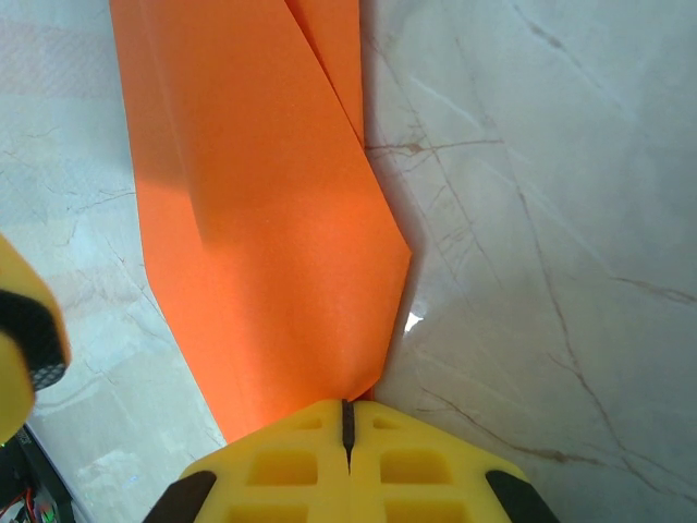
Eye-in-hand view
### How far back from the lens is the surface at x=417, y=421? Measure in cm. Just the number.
7.8

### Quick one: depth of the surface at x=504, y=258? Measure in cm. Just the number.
6.5

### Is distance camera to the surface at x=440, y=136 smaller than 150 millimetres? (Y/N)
Y

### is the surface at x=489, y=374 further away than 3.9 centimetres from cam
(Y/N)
Y

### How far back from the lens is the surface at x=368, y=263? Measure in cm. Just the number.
7.9

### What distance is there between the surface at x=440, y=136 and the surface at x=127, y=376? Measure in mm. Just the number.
175

